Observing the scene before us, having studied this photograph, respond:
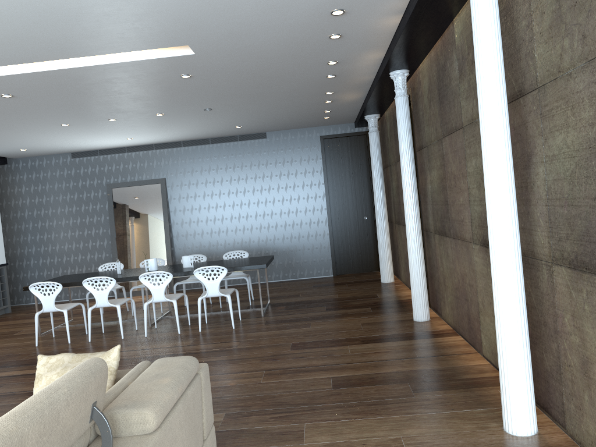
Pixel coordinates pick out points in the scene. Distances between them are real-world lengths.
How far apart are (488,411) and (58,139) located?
26.3 feet

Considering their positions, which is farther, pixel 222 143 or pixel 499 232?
pixel 222 143

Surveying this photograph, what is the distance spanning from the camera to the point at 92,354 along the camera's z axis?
302cm

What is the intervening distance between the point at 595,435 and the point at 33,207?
10.6 meters

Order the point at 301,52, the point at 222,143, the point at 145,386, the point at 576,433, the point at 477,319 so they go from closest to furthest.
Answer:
the point at 145,386 → the point at 576,433 → the point at 477,319 → the point at 301,52 → the point at 222,143

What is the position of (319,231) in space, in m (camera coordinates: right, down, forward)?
(0.43, 0.17, 10.33)

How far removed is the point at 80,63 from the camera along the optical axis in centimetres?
492

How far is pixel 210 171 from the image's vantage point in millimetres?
10358

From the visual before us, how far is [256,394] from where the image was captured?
4133 mm

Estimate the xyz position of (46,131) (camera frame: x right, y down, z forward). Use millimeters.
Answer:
(-3871, -1422, 7956)

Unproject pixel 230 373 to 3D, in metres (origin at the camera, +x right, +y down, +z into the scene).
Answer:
(-0.62, 1.38, 4.74)

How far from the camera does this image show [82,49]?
4.46m

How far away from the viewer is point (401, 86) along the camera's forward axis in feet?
19.4

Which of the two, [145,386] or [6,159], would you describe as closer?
[145,386]

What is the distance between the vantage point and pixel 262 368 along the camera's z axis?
4.82m

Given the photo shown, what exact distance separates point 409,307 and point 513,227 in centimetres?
394

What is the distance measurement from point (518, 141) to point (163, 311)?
642cm

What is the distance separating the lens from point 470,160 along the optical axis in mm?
4324

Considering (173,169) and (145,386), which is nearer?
(145,386)

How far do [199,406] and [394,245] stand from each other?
6871mm

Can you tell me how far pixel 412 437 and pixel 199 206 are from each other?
26.0ft

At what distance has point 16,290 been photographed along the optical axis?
1061 cm

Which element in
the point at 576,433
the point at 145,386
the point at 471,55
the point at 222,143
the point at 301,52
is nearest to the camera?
the point at 145,386
